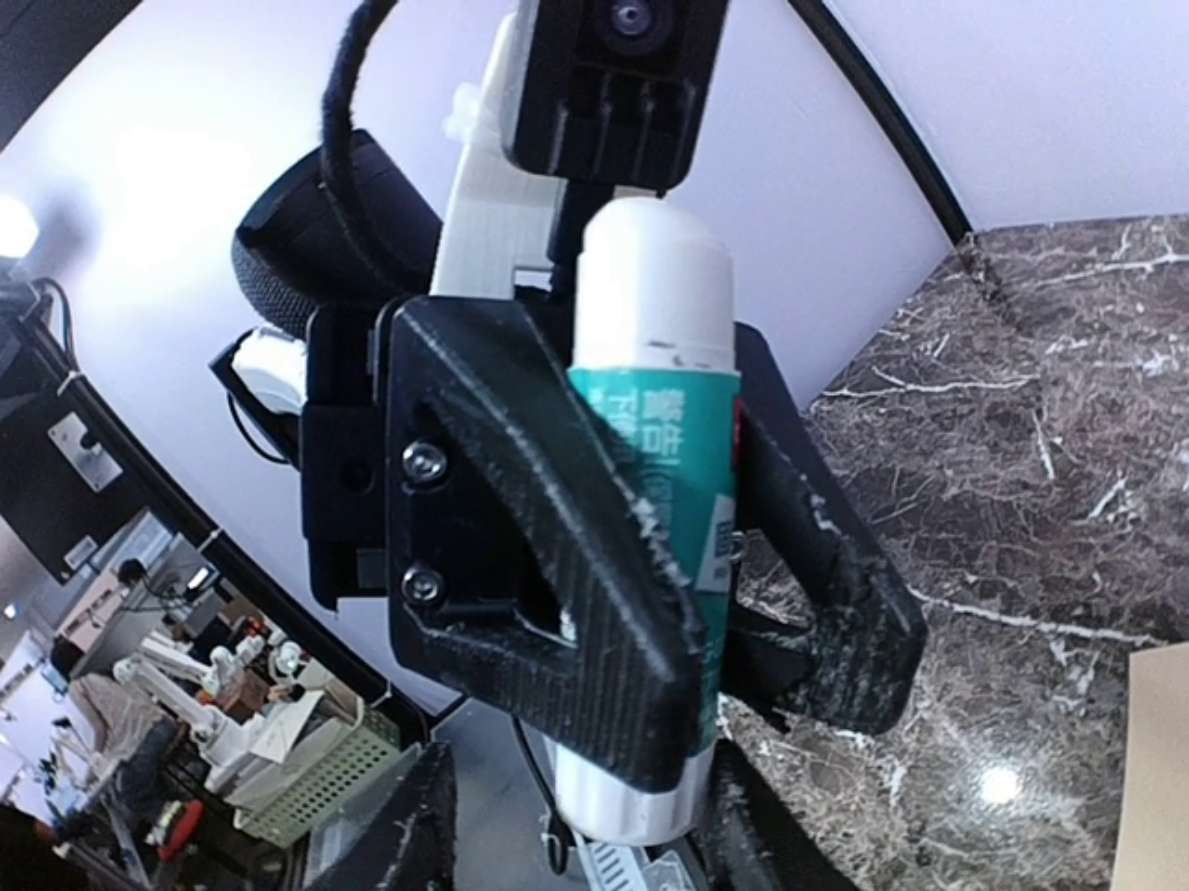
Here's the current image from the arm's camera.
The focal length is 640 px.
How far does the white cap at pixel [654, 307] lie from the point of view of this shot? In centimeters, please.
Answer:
7.4 cm
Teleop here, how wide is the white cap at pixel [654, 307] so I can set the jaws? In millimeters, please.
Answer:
20 mm
